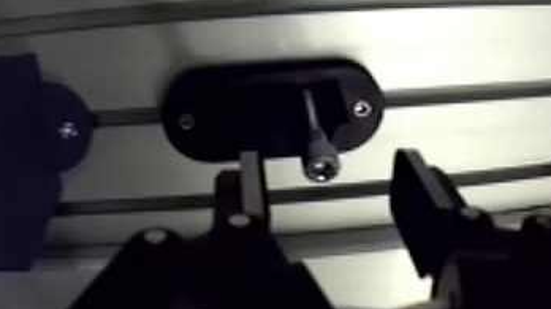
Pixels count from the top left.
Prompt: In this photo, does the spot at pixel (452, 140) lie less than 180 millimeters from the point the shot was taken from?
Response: No.

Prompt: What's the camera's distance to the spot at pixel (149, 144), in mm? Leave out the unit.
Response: 294

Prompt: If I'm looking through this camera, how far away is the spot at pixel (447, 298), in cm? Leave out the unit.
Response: 12.0

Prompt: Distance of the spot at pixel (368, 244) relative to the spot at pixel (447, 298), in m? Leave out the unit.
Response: 0.206

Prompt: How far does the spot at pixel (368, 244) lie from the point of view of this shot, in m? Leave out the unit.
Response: 0.324

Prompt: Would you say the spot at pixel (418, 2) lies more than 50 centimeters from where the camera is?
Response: No.

